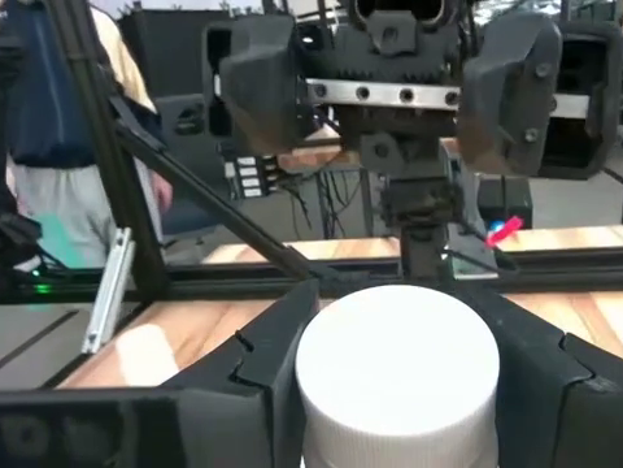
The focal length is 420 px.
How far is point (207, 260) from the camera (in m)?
0.65
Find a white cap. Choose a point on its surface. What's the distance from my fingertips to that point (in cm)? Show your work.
Where the fingertips would meet: pixel (396, 303), depth ≈ 10.9 cm
White cap: pixel (399, 363), depth ≈ 7.7 cm
Forward = object depth - fingertip depth = 7.7 - 10.9 = -3.2 cm
Right of the fingertips ≈ -0.3 cm
Down from the fingertips ≈ 0.6 cm
Distance = √(forward² + right² + down²) = √((-3.2)² + (-0.3)² + 0.6²) = 3.3 cm
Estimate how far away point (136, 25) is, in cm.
310.5
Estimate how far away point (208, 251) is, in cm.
70.1
